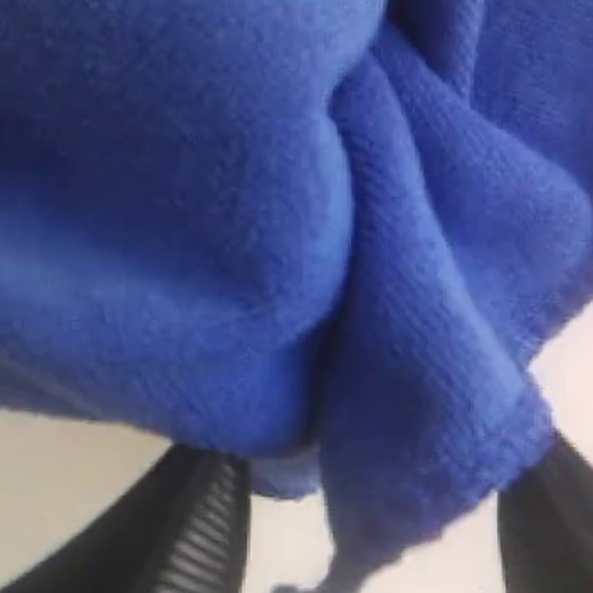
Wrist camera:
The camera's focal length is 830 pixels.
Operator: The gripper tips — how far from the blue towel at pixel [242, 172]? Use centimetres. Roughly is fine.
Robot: 5
